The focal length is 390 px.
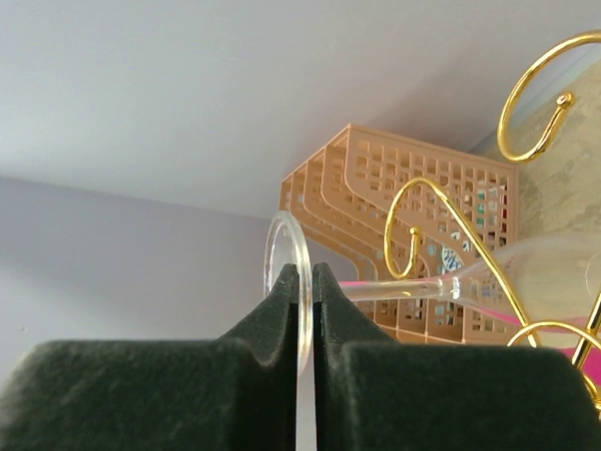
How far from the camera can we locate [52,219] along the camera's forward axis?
0.78 metres

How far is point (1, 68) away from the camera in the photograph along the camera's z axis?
0.54m

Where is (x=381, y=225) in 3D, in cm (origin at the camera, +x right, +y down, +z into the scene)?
(11.9, -0.1, 57.1)

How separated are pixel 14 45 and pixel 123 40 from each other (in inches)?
5.54

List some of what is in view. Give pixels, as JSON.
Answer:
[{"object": "clear wine glass", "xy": [301, 247]}]

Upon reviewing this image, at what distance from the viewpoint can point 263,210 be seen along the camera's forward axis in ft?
2.94

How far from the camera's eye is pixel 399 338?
63.3cm

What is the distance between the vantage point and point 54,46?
20.04 inches

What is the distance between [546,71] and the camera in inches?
20.76

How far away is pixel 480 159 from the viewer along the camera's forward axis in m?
0.54

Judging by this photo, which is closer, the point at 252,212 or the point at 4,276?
the point at 4,276

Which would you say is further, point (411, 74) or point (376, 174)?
point (411, 74)

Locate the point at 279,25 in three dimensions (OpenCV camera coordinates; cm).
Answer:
(-2.6, -24.6, 48.3)

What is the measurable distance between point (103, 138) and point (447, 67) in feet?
1.83

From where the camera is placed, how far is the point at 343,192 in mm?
559

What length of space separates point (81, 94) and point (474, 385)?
67.7 centimetres

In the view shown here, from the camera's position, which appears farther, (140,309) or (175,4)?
(140,309)
